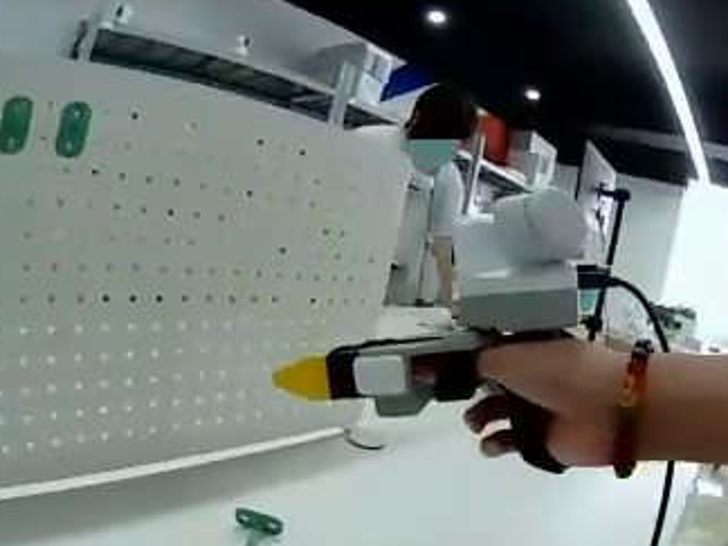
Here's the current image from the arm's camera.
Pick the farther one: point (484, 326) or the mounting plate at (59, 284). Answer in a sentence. Looking at point (484, 326) and the mounting plate at (59, 284), the one further back is the mounting plate at (59, 284).
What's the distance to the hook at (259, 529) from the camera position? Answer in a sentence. Measured from the camera, the hook at (259, 529) is 14.0 inches away.
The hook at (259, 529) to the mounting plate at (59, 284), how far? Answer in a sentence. Taking depth into account, the hook at (259, 529) and the mounting plate at (59, 284) are 10.5 inches apart.
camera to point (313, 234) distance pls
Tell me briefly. In camera coordinates, point (313, 234) has a depth of 20.1 inches.
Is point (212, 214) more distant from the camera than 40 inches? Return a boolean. False
